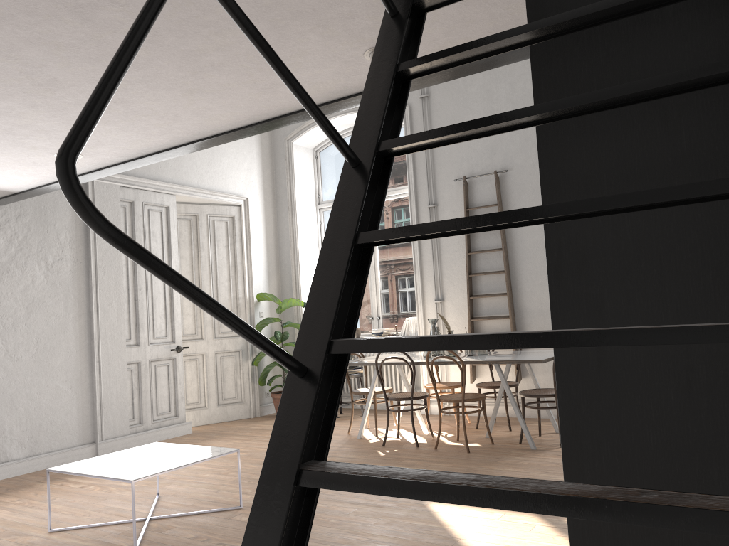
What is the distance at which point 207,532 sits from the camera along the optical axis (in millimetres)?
3779

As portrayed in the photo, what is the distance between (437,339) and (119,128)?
335 cm

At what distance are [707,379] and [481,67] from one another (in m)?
2.15

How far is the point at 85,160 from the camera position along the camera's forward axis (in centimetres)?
449

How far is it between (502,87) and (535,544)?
538 cm

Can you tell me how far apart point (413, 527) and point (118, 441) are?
4062mm

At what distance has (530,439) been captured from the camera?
5.43m

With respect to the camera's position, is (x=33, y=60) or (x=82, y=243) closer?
(x=33, y=60)

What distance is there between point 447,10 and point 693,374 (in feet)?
5.83

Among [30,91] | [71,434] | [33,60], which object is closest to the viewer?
[33,60]

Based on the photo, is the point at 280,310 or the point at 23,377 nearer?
the point at 23,377

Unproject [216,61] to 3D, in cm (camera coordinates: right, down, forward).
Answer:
(-69, -102, 295)

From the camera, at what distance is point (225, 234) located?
8289 mm

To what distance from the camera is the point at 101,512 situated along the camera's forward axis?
4.34 m

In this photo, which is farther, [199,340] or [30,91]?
[199,340]

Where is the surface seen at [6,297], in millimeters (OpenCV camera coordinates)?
(-3255, 174, 5732)

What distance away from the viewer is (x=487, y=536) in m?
3.41

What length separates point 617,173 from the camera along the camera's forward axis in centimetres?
160

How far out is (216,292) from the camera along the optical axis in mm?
8151

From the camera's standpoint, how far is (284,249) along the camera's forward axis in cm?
893

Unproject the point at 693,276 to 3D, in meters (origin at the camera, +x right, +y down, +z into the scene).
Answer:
(0.79, -0.01, 1.51)

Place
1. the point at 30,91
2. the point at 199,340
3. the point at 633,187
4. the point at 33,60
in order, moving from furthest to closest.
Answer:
the point at 199,340
the point at 30,91
the point at 33,60
the point at 633,187

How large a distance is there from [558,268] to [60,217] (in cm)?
579
